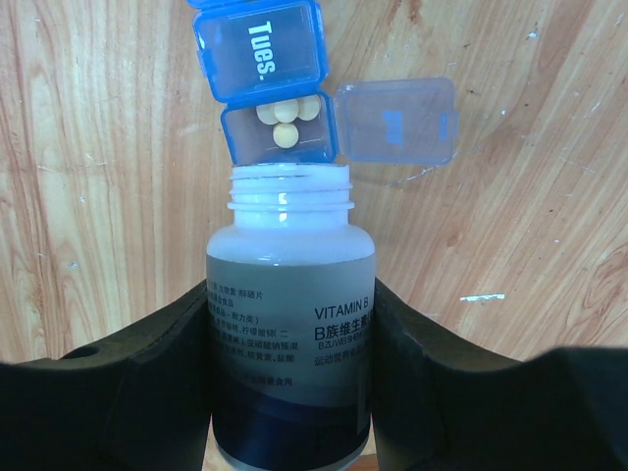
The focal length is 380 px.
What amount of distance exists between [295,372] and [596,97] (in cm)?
16.8

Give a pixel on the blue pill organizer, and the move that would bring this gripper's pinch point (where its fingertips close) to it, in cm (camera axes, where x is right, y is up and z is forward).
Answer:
[280, 132], offset (-0.6, 5.9, 0.0)

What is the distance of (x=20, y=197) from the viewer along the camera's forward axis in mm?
164

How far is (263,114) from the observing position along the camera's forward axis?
0.465 ft

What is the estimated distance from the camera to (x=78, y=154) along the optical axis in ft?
0.513

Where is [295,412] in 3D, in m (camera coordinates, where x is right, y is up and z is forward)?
(-0.004, -0.045, 0.095)

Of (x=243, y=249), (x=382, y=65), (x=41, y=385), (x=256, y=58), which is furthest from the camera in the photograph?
(x=382, y=65)

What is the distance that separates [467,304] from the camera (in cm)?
21.7

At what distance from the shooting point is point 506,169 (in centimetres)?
17.4

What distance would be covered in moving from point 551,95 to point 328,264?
0.134 meters

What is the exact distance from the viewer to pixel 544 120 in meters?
0.163

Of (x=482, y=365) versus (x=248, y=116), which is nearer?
(x=482, y=365)

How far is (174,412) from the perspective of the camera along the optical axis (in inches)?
3.54

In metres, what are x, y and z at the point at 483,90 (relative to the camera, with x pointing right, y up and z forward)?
(0.070, 0.058, 0.155)

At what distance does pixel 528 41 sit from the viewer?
0.481 ft

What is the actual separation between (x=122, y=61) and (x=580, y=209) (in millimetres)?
217

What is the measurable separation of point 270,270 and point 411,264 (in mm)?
125

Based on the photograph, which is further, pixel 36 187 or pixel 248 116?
pixel 36 187
